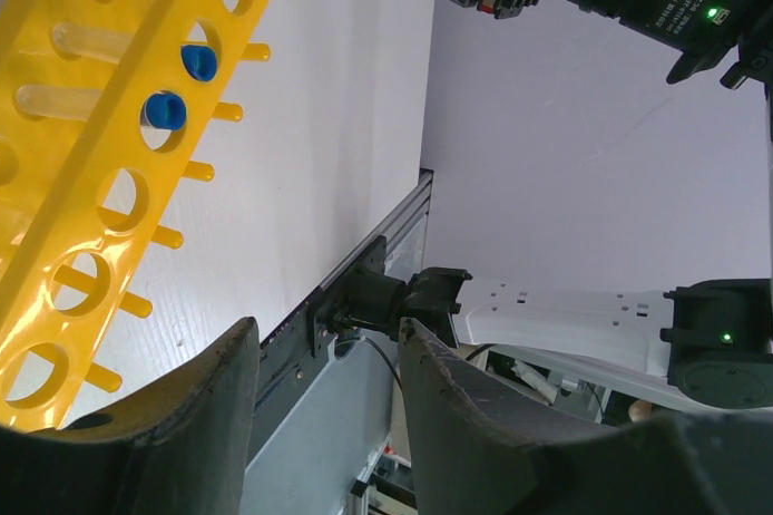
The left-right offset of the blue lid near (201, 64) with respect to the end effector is 4.9 cm left.
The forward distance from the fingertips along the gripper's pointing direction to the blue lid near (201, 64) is 9.6 cm.
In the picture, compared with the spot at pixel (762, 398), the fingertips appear higher.
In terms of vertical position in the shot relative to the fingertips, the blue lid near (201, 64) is further up.
